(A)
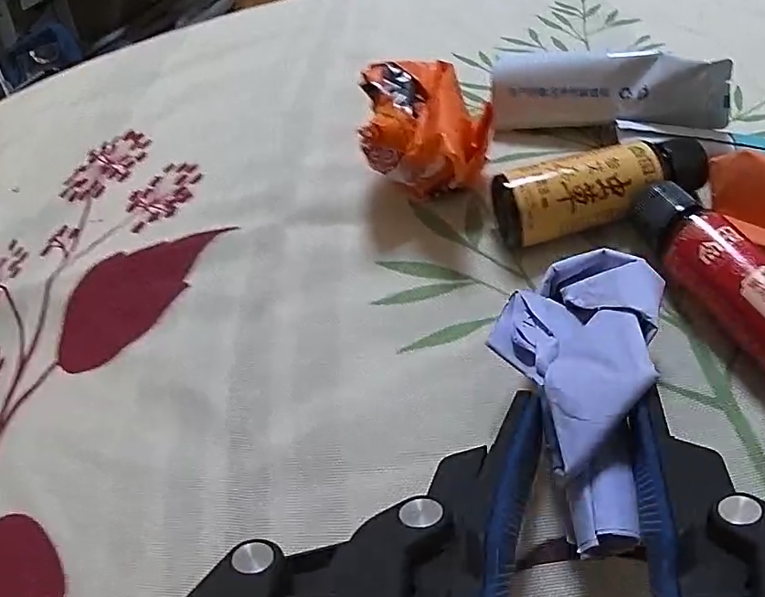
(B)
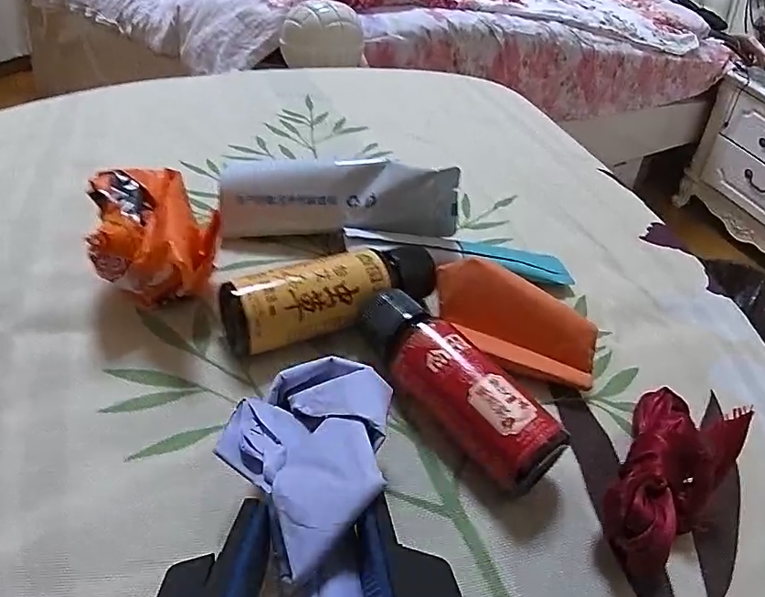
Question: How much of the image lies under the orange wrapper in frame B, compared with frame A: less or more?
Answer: Less

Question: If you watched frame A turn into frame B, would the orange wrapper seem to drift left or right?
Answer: Left

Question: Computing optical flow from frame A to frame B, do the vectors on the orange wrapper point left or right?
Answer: Left

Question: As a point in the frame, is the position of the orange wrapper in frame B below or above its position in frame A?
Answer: Below

